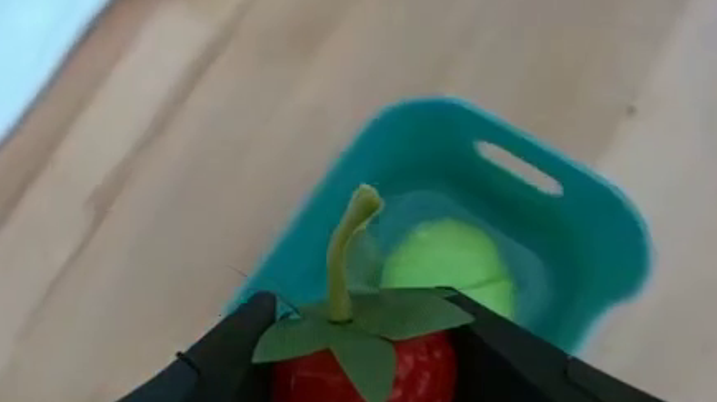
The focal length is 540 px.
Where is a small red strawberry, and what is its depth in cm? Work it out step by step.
Position in the image: (360, 351)
Opposite edges: (319, 303), (454, 391)
Span in pixels = sqrt((454 - 319)**2 + (391 - 303)**2) = 161 px
Physical span ~ 2.6 cm
Depth = focal length * physical span / span in pixels = 540 * 2.6 / 161 = 8.7 cm
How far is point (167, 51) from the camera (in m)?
0.288
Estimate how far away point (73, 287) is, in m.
0.259
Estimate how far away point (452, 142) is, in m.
0.205
